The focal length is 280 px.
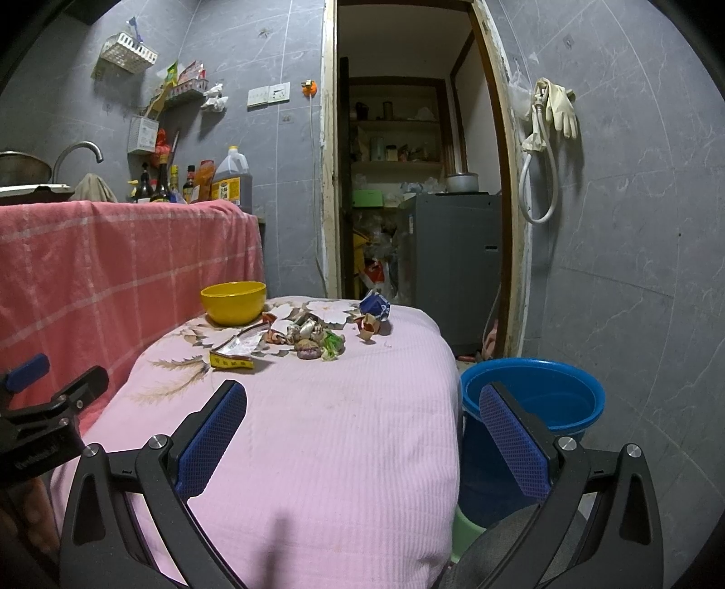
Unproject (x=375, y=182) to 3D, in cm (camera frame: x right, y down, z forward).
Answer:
(13.2, -96.5, 211.0)

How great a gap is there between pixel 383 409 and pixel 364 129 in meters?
2.296

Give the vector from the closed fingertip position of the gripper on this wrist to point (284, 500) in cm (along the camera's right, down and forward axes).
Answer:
(-5.2, 9.9, 2.1)

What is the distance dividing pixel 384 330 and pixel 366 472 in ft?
0.856

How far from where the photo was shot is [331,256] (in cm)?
95.2

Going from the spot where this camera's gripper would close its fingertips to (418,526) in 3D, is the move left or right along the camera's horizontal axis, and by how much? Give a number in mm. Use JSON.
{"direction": "right", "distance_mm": 40}

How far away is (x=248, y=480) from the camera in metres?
0.161

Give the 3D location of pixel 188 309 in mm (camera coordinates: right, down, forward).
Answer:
(-355, 14, 501)

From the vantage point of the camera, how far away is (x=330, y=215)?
0.922 metres

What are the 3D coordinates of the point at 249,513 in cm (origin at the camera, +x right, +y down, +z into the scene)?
(-7.3, 14.0, 13.6)

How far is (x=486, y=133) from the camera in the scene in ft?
4.388

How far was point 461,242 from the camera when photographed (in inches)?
49.83

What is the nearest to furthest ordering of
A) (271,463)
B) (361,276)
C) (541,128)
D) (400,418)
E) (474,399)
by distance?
(271,463), (400,418), (474,399), (541,128), (361,276)

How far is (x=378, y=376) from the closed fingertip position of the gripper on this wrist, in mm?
177

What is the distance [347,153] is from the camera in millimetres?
1717

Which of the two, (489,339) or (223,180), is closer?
(223,180)

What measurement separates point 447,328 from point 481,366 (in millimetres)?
889

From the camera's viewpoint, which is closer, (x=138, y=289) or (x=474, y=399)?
(x=138, y=289)

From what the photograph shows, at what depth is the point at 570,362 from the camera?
746 mm

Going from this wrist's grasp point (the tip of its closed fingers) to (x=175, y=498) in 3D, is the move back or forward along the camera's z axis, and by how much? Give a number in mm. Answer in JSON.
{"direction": "back", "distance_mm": 88}

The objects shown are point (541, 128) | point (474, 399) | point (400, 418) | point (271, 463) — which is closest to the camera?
point (271, 463)

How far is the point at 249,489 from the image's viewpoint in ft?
0.508

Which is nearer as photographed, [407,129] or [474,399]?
[474,399]

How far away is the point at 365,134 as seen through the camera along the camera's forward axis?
1985mm

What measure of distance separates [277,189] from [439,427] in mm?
910

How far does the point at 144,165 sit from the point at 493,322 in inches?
67.26

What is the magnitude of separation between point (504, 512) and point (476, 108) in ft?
6.611
